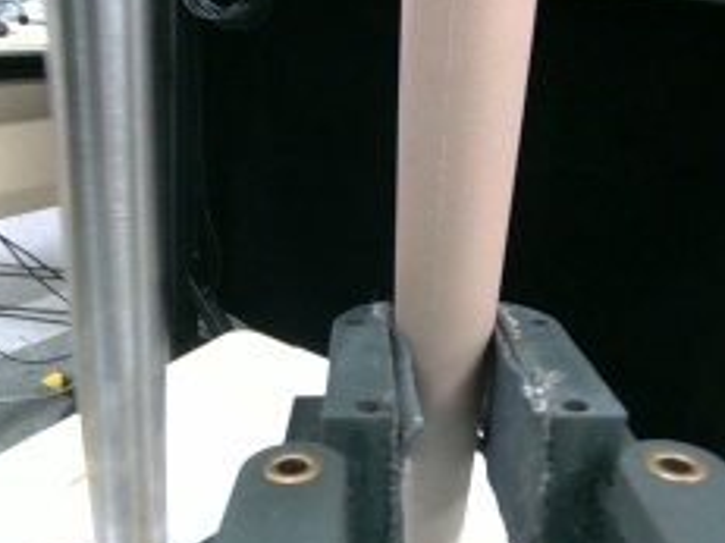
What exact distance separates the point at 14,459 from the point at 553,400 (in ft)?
1.717

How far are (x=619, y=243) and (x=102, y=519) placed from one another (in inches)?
42.51

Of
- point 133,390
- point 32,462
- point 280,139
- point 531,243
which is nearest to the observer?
point 133,390

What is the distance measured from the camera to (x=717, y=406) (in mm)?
1091

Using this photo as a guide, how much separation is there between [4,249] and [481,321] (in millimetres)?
1999

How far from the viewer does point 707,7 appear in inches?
37.56

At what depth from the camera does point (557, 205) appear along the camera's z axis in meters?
1.150

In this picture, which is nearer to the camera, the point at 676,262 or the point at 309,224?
the point at 676,262

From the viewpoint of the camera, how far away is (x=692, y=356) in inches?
43.03

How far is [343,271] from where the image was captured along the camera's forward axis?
4.686 ft

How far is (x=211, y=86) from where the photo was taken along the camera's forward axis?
1456mm

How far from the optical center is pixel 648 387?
1144 millimetres

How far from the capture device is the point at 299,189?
142.5 cm

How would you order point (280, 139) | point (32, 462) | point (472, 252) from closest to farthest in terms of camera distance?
1. point (472, 252)
2. point (32, 462)
3. point (280, 139)

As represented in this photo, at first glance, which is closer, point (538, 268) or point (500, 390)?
point (500, 390)

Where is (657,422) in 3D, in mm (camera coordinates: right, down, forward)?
(514, 262, 1152)

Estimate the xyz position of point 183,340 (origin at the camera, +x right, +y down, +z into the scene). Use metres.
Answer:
(-0.428, 0.168, 1.649)

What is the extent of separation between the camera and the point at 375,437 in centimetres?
7.7

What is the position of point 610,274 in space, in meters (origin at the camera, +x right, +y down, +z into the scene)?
(0.417, 0.006, 1.131)

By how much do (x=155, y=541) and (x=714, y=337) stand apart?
3.604ft

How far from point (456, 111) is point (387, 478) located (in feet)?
0.146

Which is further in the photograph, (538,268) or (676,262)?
(538,268)
